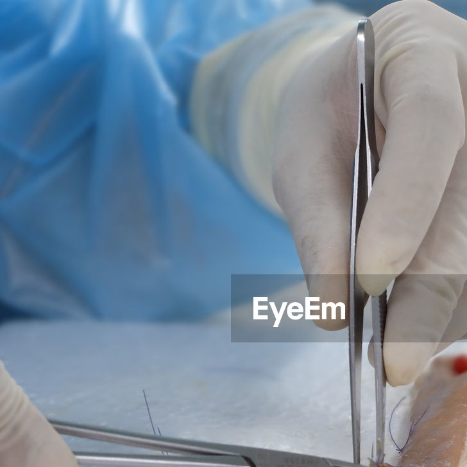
- distance camera to the fine-tipped tweezers seen at 355,288: 12.4 inches
- the spot at 29,261 distance from viewpoint: 18.4 inches
- distance camera to the spot at 378,257: 12.1 inches
